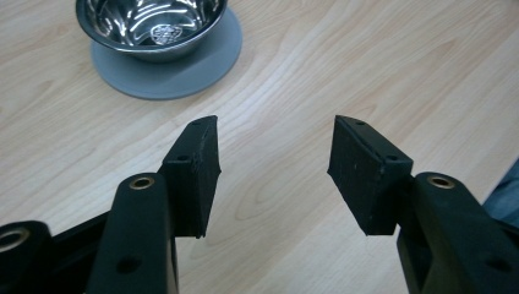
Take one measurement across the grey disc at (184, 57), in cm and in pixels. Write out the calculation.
Actual span: about 14.3 cm
Edges: (103, 78), (240, 44)
Span in the image = sqrt((240 - 103)^2 + (78 - 44)^2) = 141 px
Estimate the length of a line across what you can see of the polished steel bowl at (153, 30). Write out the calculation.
Actual span: about 10.2 cm
Edges: (85, 31), (209, 31)
Span in the image = 209 - 85 = 124 px
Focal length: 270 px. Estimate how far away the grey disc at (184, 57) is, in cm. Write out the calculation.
Depth = focal length * actual span / span in the image = 270 * 14.3 / 141 = 27.4 cm
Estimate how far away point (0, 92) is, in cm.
25.6
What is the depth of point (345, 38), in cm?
30.3
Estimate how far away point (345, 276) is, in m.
0.203
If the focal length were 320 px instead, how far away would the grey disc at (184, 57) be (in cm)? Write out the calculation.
Depth = focal length * actual span / span in the image = 320 * 14.3 / 141 = 32.5 cm
